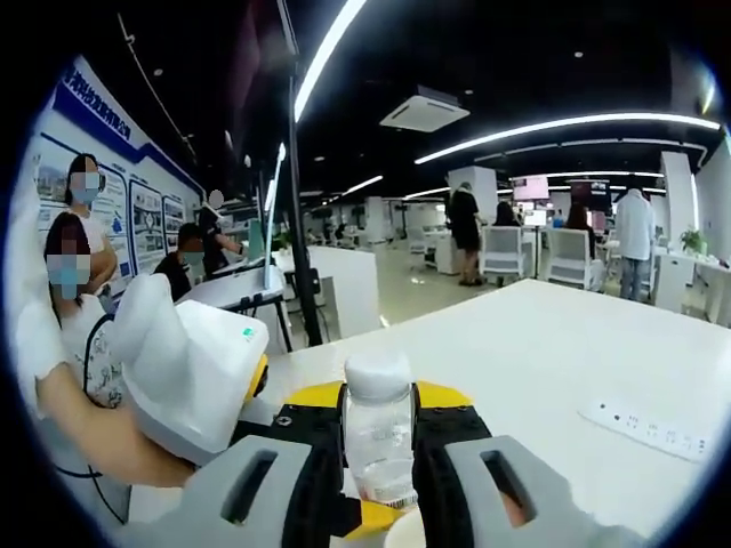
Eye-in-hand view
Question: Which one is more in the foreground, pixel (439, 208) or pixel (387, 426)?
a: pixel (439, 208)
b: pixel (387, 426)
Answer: b

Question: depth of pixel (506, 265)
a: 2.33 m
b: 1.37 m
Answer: a

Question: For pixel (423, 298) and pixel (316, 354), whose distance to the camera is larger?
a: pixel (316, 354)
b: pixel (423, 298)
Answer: b

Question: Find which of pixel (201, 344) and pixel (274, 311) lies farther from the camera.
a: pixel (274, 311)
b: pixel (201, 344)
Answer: a

